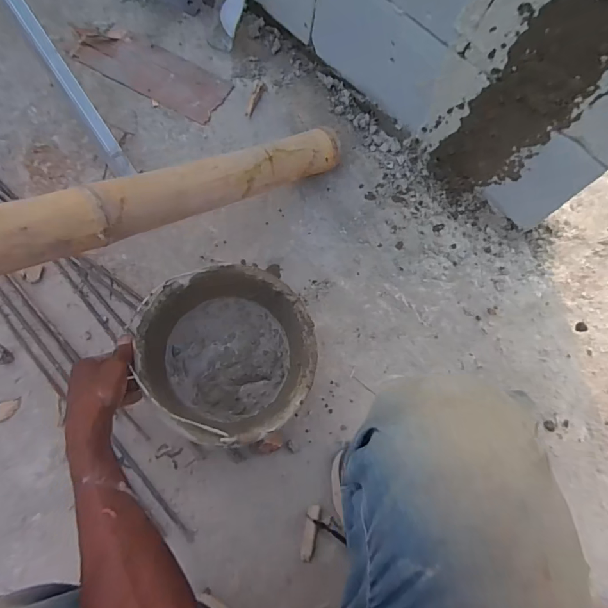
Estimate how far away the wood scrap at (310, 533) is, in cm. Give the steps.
Opposite edges: (315, 504), (306, 562)
Physical size ≈ 9.0 cm
Apparent size = sqrt((315 - 306)^2 + (562 - 504)^2) = 59 px
Focal length ≈ 420 px
Depth = focal length * physical size / apparent size = 420 * 9.0 / 59 = 64.1 cm
